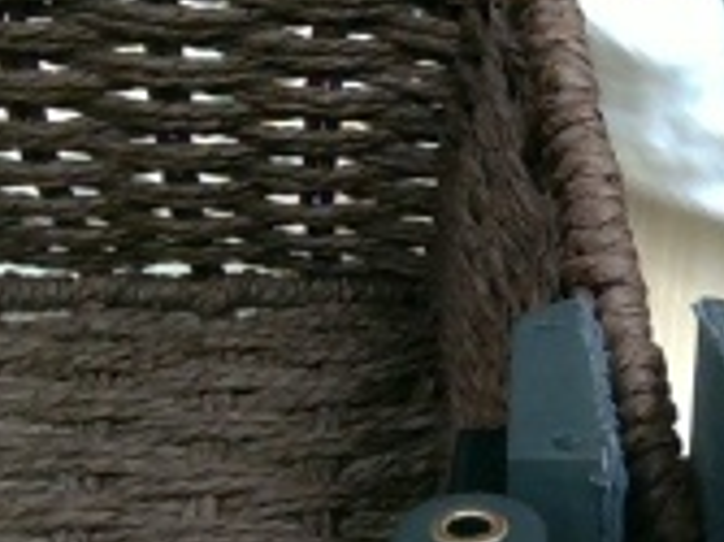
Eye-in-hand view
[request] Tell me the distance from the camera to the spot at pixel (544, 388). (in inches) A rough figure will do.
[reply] 3 inches, roughly.
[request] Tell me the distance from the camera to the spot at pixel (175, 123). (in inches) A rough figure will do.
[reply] 8 inches from the camera.
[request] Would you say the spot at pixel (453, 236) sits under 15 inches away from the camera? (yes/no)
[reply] yes
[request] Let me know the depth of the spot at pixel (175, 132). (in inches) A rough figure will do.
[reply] The spot at pixel (175, 132) sits about 8 inches away.
